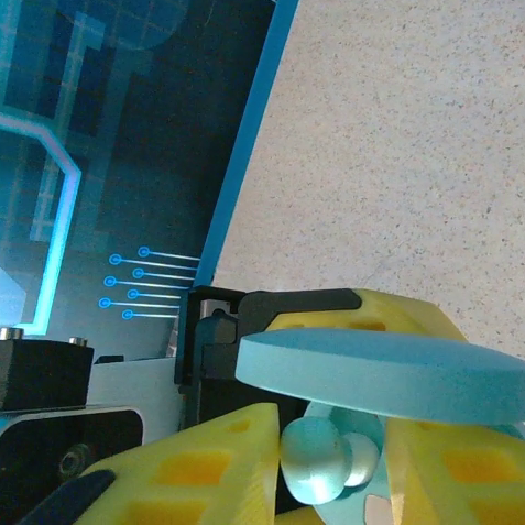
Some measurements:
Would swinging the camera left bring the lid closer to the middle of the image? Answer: no
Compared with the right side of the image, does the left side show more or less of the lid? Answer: less
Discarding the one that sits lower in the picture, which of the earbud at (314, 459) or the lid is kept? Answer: the lid
